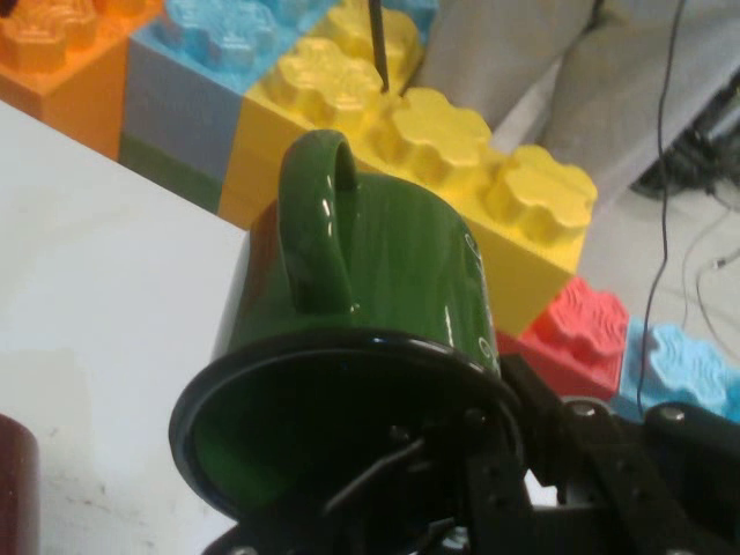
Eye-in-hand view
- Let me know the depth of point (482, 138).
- 85.1 cm
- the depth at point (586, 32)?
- 91.7 cm
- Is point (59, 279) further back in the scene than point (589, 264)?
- no
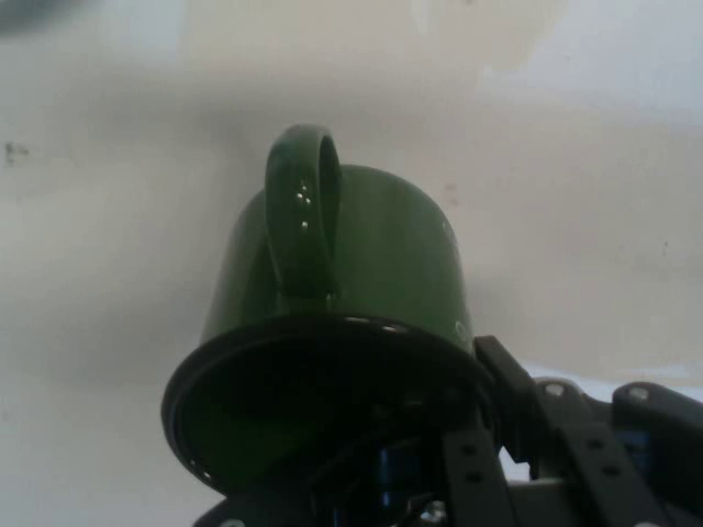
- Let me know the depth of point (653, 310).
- 28.8 cm
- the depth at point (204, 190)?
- 27.7 cm
